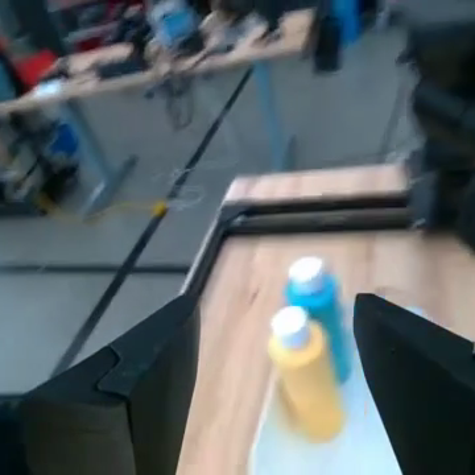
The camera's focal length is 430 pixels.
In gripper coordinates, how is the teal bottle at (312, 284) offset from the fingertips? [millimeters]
54 millimeters to the right / 115 millimeters down / 257 millimeters forward

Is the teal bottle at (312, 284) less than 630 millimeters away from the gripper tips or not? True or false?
true

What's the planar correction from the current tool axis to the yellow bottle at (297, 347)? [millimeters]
35 millimeters to the right / 145 millimeters down

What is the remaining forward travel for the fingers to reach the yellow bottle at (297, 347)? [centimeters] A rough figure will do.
~20 centimeters

